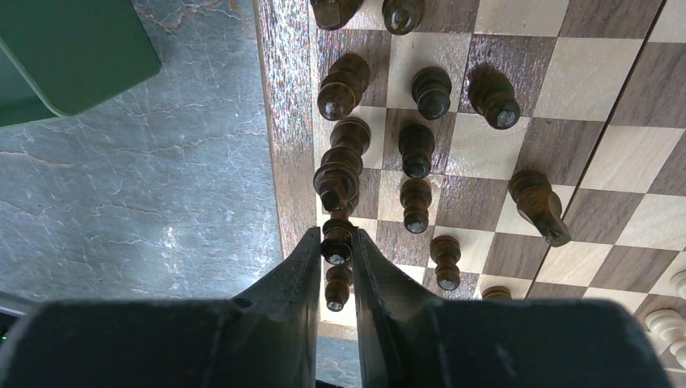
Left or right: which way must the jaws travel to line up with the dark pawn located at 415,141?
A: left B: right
B
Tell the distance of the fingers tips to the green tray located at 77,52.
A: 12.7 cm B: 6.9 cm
A
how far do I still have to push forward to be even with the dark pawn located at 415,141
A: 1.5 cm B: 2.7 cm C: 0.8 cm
B
